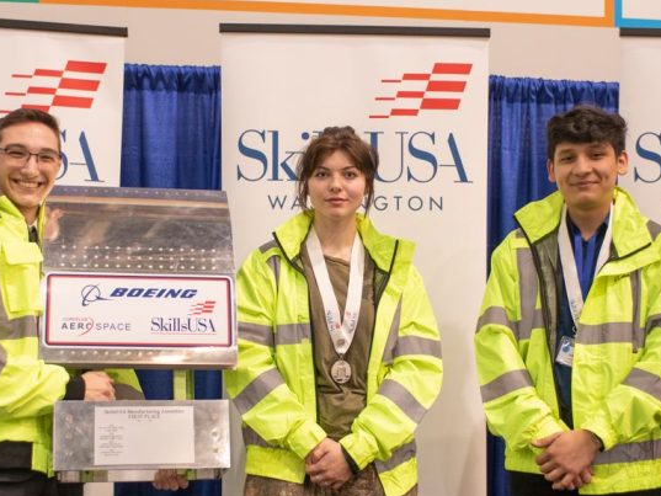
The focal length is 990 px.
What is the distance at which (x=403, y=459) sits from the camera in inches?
105

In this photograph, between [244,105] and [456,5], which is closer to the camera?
[244,105]

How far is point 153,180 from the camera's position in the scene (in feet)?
12.7

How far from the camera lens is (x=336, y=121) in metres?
3.43

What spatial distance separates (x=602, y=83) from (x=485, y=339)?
1.89 meters

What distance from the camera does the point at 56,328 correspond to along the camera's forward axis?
2.20 meters

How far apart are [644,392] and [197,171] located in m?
2.04

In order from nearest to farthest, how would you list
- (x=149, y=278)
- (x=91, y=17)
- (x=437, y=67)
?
(x=149, y=278)
(x=437, y=67)
(x=91, y=17)

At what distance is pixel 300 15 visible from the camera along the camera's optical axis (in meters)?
4.37

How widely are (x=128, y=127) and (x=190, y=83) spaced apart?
0.30m

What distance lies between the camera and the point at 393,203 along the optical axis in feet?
11.2

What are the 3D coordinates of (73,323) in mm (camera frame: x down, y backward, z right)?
(168, -2207, -575)

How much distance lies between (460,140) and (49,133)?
1.45m

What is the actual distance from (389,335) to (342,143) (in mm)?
543

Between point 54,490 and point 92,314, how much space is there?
1.58ft

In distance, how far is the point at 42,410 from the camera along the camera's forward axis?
2.26 meters

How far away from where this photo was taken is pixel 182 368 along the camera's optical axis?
2.28 m

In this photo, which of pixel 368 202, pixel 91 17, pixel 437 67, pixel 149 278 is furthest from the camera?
pixel 91 17

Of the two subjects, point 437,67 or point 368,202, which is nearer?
point 368,202

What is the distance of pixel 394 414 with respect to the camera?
258 centimetres

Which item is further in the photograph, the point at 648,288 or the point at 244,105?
the point at 244,105

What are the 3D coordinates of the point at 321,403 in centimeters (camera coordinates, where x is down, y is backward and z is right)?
(42, -267, -2)

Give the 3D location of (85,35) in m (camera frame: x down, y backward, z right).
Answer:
(-0.72, -3.40, -0.83)
